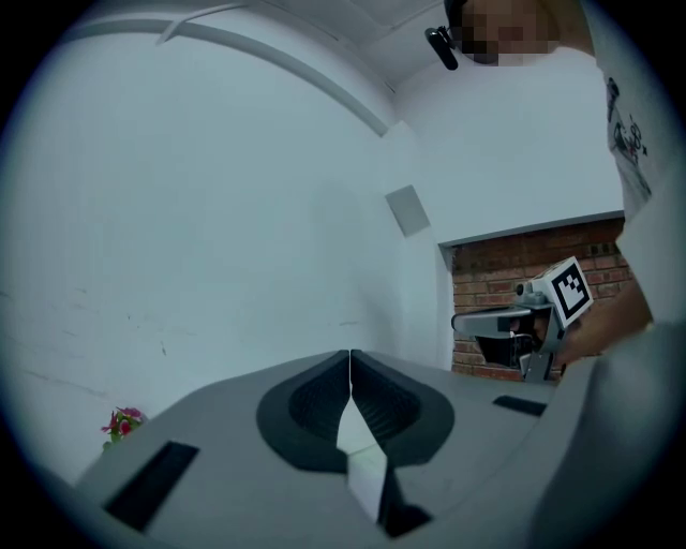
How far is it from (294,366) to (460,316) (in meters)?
0.22

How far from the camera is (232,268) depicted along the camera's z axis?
0.31m

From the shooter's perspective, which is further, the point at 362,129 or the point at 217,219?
the point at 362,129

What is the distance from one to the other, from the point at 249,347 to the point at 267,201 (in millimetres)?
359

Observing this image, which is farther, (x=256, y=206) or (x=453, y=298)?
(x=453, y=298)

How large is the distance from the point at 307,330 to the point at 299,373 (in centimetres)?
35.6

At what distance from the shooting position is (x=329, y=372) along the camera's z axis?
0.275 feet

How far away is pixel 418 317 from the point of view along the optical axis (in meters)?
0.69

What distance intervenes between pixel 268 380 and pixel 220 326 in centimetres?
31.2

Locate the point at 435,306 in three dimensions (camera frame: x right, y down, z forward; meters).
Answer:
(0.391, 0.145, 0.649)

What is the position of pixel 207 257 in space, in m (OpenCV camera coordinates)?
(-0.290, -0.032, 0.275)

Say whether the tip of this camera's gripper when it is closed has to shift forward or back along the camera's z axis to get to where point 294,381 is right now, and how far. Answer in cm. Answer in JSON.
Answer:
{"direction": "back", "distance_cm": 4.2}

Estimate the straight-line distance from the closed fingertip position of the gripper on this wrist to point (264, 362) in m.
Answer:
0.33

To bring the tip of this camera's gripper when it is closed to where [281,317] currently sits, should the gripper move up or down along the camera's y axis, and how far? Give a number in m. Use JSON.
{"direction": "down", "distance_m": 0.056}

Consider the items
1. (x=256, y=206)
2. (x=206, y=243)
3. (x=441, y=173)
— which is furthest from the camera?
(x=441, y=173)

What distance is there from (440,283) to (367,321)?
1.307 ft

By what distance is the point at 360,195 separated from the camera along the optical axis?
24.49 inches

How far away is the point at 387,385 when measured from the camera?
7.0cm

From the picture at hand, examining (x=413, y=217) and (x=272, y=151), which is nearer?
(x=272, y=151)

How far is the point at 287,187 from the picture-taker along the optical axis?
41.5cm

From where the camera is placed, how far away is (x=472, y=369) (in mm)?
619

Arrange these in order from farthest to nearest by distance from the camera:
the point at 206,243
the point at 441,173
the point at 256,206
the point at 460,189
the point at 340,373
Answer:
the point at 441,173
the point at 460,189
the point at 256,206
the point at 206,243
the point at 340,373

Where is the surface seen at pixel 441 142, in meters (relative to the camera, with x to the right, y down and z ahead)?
(0.559, -0.777, 0.719)

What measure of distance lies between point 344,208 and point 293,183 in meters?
0.20

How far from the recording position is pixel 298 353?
0.38 m

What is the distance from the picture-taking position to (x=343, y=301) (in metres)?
0.50

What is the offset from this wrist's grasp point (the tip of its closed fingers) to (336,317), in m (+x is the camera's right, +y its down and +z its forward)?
(-0.039, 0.082, 0.365)
